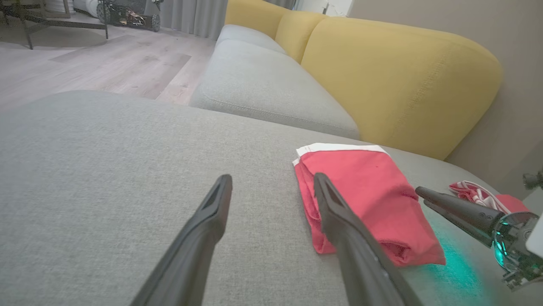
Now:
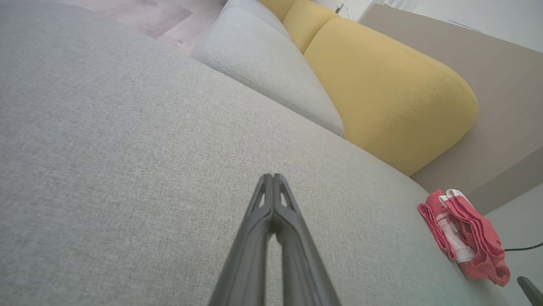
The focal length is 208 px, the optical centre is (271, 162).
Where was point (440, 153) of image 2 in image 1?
[472, 125]
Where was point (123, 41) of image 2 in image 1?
[116, 113]
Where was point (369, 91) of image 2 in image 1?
[374, 82]
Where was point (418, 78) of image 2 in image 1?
[422, 55]
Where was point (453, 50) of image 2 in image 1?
[454, 13]
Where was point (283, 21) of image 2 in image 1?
[275, 37]
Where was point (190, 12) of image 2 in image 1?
[189, 57]
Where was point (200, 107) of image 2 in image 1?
[192, 157]
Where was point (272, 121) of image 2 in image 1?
[271, 148]
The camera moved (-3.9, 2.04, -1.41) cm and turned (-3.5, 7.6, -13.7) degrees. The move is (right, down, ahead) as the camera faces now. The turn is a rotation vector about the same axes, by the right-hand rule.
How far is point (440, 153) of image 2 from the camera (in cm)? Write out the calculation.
Match in image 1: (472, 125)
Lens distortion: too large to triangulate
Depth ≈ 75.1 cm
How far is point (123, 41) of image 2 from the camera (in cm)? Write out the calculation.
Match in image 1: (116, 113)
Lens distortion: too large to triangulate
Depth ≈ 29.2 cm
